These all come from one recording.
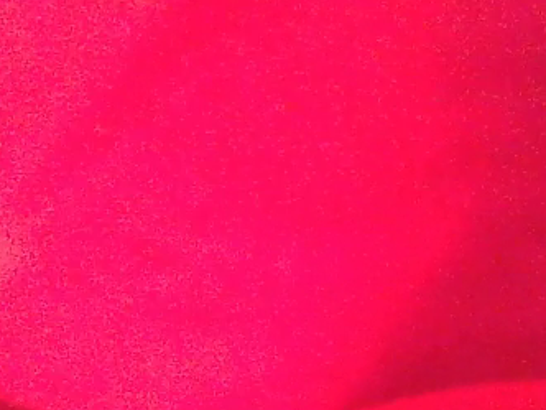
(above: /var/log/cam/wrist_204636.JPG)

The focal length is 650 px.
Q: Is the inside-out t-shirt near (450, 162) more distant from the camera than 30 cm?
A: No.
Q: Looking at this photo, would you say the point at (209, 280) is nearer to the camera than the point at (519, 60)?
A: No.
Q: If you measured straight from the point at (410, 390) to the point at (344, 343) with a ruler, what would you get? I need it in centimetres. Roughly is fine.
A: 2 cm.
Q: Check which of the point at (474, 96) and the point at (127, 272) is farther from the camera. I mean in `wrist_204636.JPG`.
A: The point at (127, 272).
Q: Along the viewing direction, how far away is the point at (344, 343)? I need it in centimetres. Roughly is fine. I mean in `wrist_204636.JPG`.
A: 15 cm.
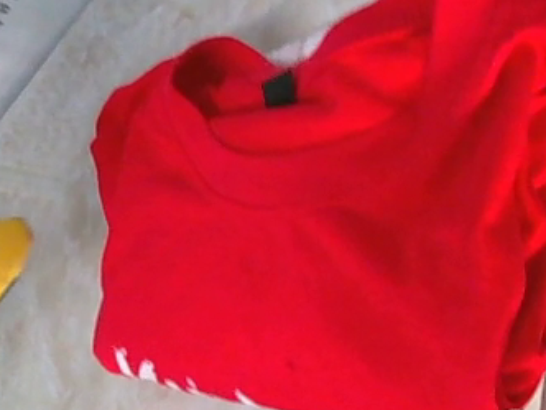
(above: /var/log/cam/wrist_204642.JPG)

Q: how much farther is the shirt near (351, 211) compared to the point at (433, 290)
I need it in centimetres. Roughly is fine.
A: 3 cm.
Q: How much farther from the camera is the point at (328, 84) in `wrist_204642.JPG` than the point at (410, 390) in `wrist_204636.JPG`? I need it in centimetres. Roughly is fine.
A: 8 cm.
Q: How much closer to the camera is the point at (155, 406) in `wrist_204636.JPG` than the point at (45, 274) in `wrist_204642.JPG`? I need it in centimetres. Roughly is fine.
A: 38 cm.
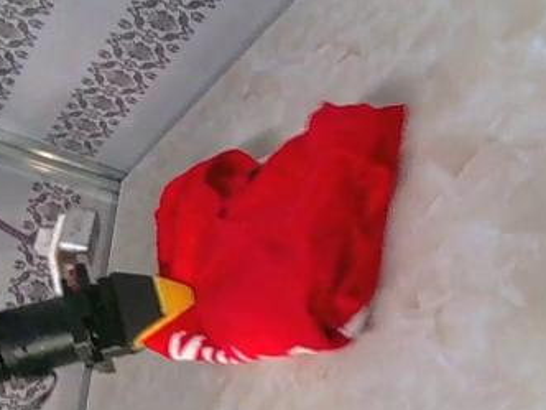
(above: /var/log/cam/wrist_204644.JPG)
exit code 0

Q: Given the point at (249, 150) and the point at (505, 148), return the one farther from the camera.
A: The point at (249, 150).
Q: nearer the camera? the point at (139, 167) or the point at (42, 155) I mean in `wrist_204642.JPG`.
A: The point at (139, 167).
